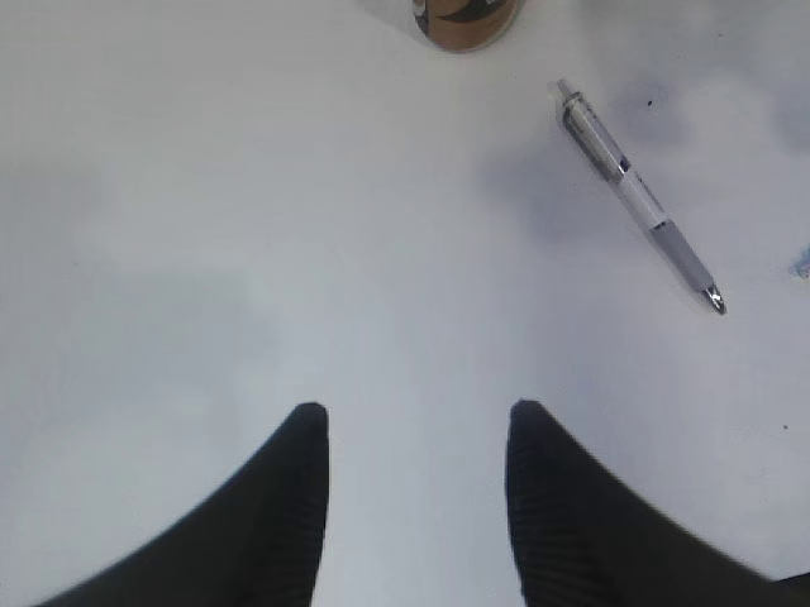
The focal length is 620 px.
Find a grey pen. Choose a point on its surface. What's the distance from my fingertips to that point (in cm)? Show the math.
Where the fingertips would meet: pixel (417, 446), depth ≈ 12.0 cm
Grey pen: pixel (639, 195), depth ≈ 32.6 cm
Ahead = object depth − fingertip depth = 32.6 − 12.0 = 20.6 cm
Right of the fingertips ≈ 12.0 cm
Down from the fingertips ≈ -7.7 cm
Total distance = √(ahead² + right² + down²) = √(20.6² + 12.0² + (-7.7)²) = 25.1 cm
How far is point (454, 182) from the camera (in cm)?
34.3
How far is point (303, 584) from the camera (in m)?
0.10
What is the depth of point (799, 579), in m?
0.31
